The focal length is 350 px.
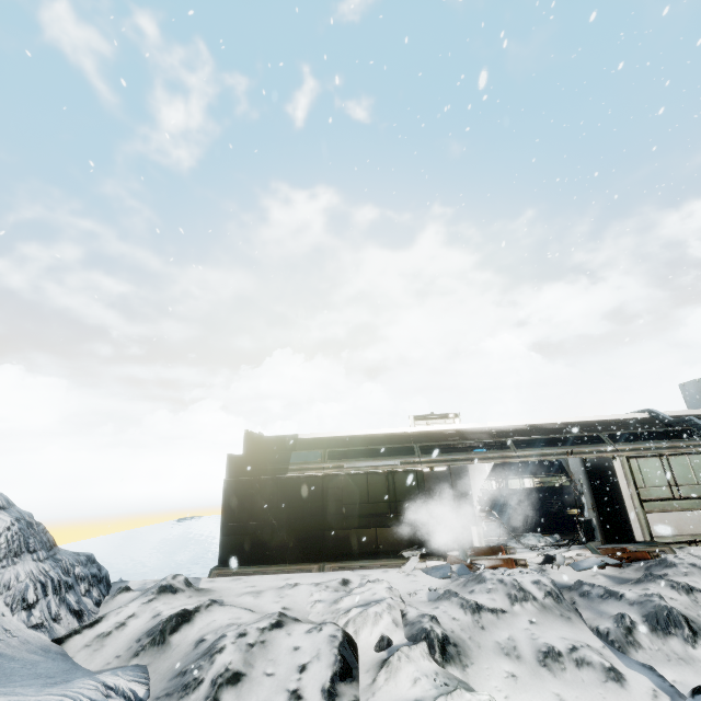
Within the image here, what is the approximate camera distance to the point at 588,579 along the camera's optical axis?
9.30m

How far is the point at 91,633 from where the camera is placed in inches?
296

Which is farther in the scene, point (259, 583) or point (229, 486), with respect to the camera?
point (229, 486)

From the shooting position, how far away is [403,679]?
5.76 m

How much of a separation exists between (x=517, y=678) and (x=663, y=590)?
14.8 feet

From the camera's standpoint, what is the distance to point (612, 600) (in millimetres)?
7750

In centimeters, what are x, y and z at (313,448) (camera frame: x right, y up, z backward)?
(-158, -421, -1505)

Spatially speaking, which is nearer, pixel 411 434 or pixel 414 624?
pixel 414 624

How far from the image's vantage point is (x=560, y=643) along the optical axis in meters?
6.55

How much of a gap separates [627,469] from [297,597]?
1178 cm

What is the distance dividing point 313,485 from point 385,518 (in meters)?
2.71

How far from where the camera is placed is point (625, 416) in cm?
1579

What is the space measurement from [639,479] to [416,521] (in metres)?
7.81

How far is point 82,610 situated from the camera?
8.23 m

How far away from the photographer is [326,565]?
11.1 metres

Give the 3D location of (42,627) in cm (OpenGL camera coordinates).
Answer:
(-642, -576, -730)

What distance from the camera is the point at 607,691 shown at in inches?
226

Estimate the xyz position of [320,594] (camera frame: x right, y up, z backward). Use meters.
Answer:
(-0.76, -6.17, -8.87)

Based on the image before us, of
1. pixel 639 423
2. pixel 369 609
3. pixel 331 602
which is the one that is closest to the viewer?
pixel 369 609

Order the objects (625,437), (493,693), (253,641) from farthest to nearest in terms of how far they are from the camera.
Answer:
(625,437)
(253,641)
(493,693)

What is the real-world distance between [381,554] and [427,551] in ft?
5.10

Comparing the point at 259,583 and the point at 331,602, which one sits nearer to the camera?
the point at 331,602

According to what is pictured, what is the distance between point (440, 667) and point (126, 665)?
5912 millimetres
